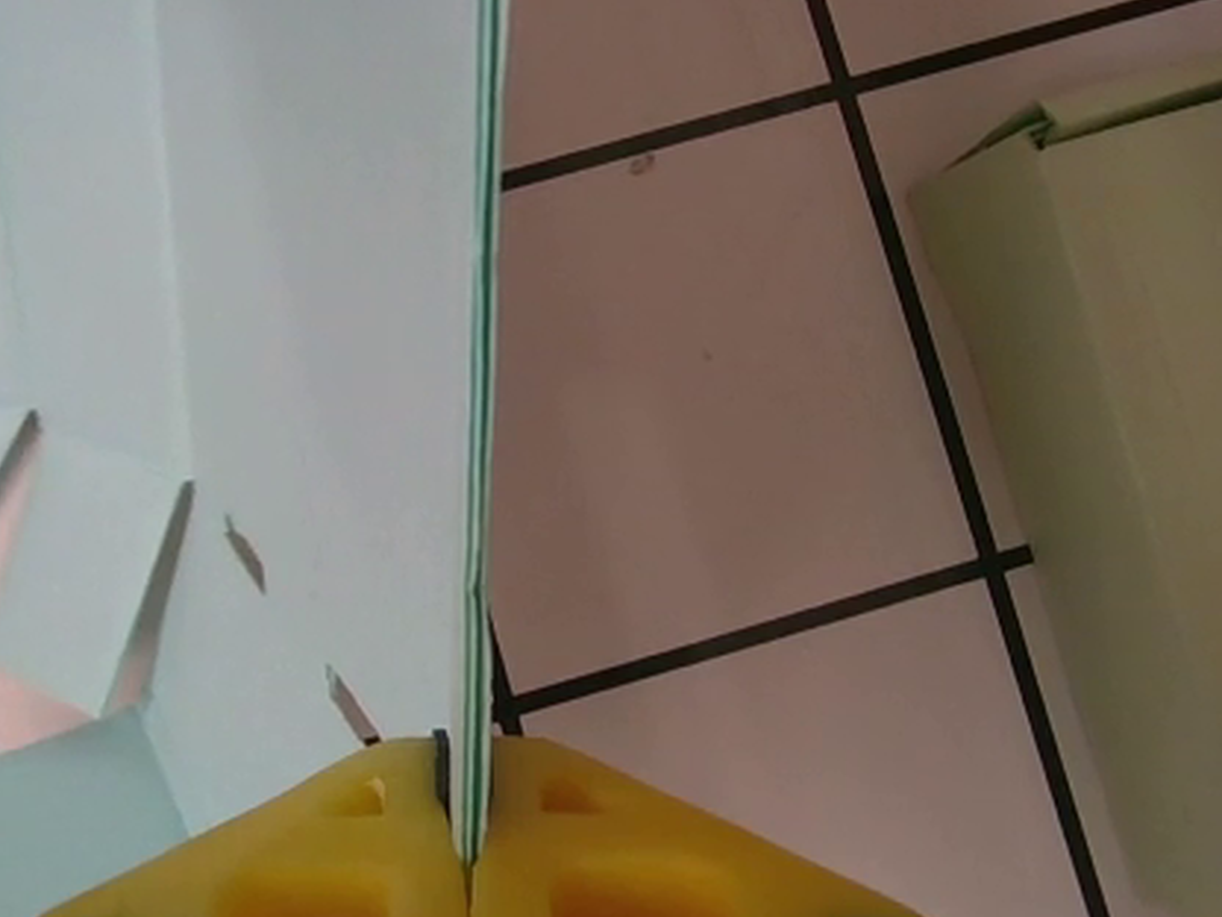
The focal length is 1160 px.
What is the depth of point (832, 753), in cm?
22.5
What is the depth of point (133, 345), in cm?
20.9
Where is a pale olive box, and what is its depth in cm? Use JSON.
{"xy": [1161, 248], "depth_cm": 19.2}
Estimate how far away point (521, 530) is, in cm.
22.7
